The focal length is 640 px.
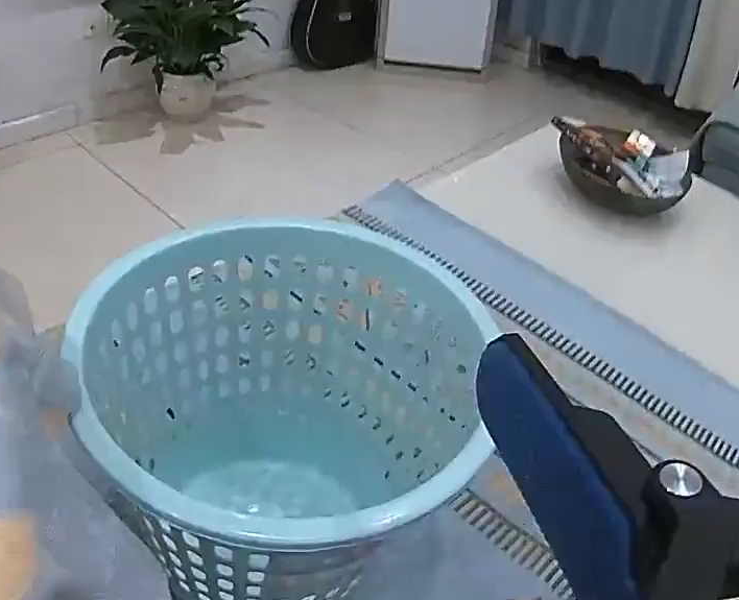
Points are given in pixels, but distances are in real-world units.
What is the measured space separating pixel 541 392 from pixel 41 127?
6.729 feet

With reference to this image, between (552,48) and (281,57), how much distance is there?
124.2 centimetres

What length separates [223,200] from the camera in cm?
163.0

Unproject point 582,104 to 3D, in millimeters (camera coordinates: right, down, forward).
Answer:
(851, -701, 2318)

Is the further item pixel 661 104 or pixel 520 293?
pixel 661 104

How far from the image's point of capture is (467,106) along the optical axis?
2.14m

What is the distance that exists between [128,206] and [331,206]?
0.53 meters

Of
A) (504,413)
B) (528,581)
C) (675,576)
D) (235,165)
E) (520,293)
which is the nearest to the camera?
(675,576)

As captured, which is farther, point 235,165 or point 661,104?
point 661,104

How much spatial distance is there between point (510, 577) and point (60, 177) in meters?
1.69

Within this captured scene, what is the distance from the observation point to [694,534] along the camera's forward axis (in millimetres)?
66

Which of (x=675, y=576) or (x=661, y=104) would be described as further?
(x=661, y=104)

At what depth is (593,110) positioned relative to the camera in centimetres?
228.6

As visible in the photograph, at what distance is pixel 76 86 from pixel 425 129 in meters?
1.13

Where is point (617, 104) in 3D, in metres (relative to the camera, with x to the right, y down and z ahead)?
(1.049, -0.734, 2.428)

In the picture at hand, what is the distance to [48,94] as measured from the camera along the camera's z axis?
1.74 metres

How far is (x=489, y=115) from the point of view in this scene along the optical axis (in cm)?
210.3

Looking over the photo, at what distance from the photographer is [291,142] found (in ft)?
6.17

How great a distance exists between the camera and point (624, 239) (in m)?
0.69

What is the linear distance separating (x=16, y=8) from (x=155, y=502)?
6.052 ft

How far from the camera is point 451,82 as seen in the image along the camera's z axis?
7.489 feet

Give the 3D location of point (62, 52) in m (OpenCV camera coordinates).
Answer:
(-0.933, -0.747, 1.704)

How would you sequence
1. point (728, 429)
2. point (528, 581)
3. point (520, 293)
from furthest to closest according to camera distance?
point (520, 293) > point (728, 429) > point (528, 581)
